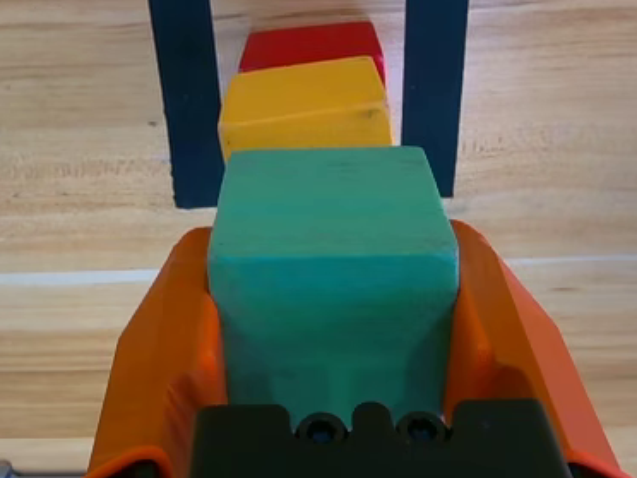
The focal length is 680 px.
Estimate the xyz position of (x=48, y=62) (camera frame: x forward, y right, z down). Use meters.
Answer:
(0.219, -0.091, -0.059)

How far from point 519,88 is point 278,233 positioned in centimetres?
14.4

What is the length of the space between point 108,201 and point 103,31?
63 mm

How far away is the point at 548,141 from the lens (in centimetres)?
23.8

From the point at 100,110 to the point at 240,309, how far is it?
0.142 m

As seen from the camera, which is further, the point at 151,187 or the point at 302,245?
the point at 151,187

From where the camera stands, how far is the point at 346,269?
11.0cm

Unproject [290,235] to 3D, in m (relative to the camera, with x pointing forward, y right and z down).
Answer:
(0.114, -0.005, -0.001)

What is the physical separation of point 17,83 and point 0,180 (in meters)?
0.040

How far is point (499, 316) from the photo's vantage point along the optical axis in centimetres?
10.6

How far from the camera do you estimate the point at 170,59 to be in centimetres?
22.0

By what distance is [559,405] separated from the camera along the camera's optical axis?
9.1 centimetres

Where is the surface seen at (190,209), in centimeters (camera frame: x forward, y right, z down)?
(24.9, -4.8, -1.1)

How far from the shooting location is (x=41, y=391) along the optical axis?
29.5 centimetres

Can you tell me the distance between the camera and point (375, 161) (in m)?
0.135

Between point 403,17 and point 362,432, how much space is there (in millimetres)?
166

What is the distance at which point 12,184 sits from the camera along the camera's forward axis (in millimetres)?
243

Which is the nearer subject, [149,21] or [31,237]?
[149,21]

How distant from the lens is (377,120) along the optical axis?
0.487ft

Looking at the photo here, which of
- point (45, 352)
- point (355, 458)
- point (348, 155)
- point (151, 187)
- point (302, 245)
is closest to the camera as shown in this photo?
point (355, 458)

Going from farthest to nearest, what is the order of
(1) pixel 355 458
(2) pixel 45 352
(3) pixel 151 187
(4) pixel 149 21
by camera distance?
(2) pixel 45 352 → (3) pixel 151 187 → (4) pixel 149 21 → (1) pixel 355 458

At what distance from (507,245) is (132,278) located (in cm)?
14.6

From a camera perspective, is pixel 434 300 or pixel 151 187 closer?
pixel 434 300
